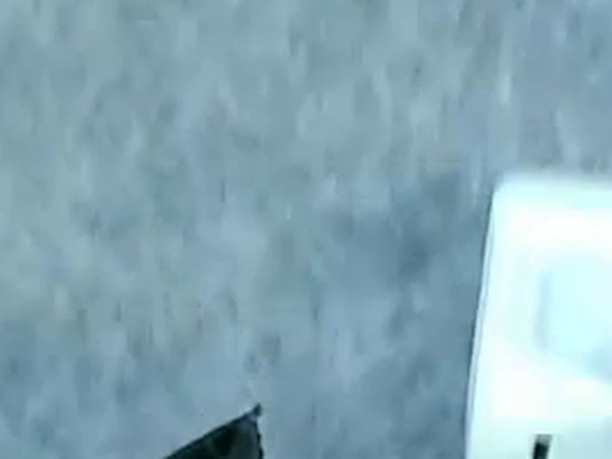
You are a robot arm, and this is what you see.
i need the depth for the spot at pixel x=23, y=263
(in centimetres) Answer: approx. 15.0 centimetres
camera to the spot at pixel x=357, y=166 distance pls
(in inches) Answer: approx. 5.5 inches
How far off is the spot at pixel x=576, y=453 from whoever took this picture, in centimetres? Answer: approx. 11.8 centimetres
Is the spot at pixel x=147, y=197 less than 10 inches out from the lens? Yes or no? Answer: yes
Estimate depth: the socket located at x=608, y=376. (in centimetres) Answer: approx. 11.7 centimetres
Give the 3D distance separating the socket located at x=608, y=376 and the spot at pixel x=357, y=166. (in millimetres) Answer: approx. 44 millimetres
